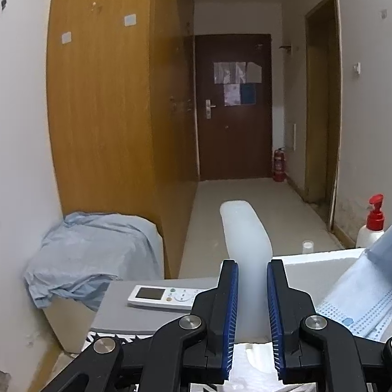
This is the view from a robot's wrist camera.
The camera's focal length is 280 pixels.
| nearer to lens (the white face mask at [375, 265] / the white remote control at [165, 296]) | white face mask |
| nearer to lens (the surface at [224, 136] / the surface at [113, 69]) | surface at [113, 69] |
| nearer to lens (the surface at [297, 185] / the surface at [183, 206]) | surface at [183, 206] |
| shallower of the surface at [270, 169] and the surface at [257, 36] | surface at [257, 36] |
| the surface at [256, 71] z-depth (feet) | 11.4 |
